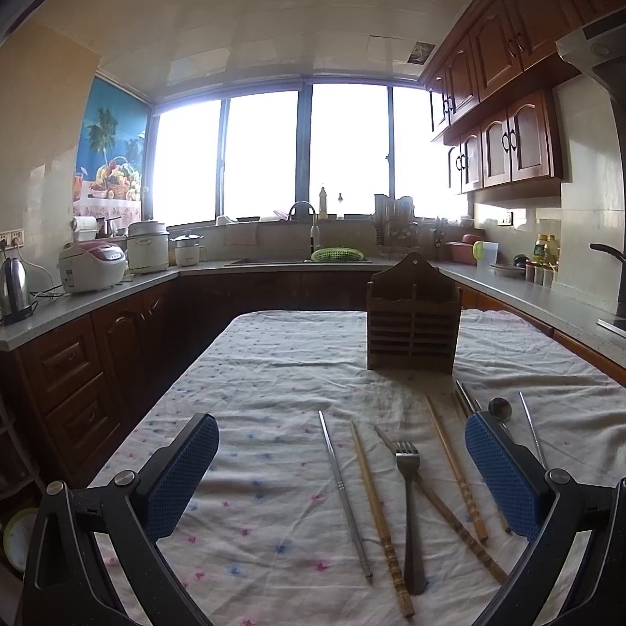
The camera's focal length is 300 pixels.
If someone looks at this photo as it is, which side, right or left, should they search for the wooden slatted utensil holder at (x=414, y=308)? -> right
For the quickest grab of the wooden slatted utensil holder at (x=414, y=308), should the gripper parked at the left or right edge of the picture be used? -> right
